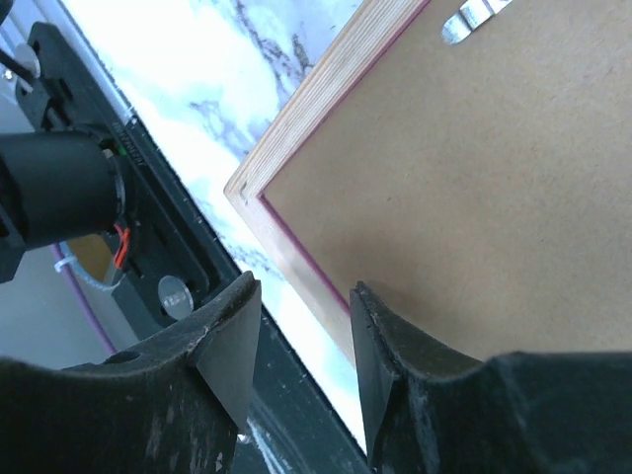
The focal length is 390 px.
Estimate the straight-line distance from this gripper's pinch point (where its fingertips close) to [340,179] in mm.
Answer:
47

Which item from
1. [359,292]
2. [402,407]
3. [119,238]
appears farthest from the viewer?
[119,238]

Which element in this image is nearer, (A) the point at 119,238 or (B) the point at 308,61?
(B) the point at 308,61

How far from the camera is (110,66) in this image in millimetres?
224

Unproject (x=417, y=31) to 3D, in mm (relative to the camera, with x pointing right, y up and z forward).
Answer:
(33, 70, 128)

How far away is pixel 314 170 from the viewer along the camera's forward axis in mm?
160

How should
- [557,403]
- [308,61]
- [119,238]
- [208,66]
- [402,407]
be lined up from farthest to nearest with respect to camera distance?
[119,238], [208,66], [308,61], [402,407], [557,403]

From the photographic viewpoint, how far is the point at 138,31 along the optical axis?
8.04 inches

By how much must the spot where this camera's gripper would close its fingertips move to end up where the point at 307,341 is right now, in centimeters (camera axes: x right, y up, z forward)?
(0.0, -3.4, 5.4)

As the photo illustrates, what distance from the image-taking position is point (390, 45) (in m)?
0.133

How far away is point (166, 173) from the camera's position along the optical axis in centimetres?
22.4

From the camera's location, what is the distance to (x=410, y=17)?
0.127m

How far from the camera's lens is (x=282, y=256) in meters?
0.182

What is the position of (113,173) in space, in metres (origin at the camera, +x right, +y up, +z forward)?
(-0.119, 0.038, 0.222)

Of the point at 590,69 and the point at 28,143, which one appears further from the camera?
the point at 28,143

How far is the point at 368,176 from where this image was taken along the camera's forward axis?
15.1cm

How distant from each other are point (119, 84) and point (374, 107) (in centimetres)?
16.4

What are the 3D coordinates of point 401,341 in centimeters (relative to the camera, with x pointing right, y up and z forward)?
(1.9, -2.3, 8.8)

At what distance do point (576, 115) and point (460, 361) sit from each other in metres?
0.084

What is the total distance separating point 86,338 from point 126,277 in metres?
0.100

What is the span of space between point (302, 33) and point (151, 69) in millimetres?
98

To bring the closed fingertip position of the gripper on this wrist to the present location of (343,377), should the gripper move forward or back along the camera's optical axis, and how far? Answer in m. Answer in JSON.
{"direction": "forward", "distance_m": 0.049}

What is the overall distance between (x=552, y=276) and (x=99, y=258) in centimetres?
29.2

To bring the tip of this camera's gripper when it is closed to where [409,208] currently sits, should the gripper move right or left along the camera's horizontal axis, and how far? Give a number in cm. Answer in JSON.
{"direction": "right", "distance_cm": 4.0}

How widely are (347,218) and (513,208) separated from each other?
62mm

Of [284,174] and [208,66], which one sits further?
[208,66]

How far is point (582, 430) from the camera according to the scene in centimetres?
3.1
